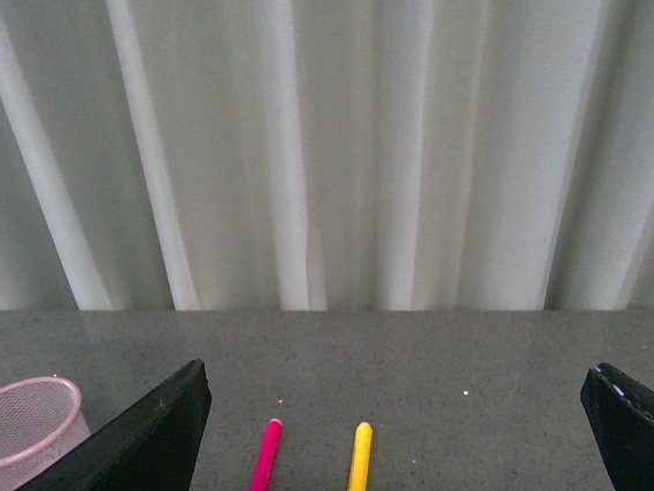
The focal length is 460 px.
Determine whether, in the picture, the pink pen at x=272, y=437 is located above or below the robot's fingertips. In the picture, the pink pen at x=272, y=437 is below the robot's fingertips.
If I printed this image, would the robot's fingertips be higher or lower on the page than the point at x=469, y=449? The robot's fingertips are higher in the image.
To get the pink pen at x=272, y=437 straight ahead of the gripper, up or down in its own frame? For pointing at the pink pen at x=272, y=437, the required vertical shift in the gripper's own frame is down.
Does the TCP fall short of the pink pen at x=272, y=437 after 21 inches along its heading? nope
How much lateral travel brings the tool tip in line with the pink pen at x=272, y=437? Roughly 0.084 meters to the left for the pink pen at x=272, y=437.
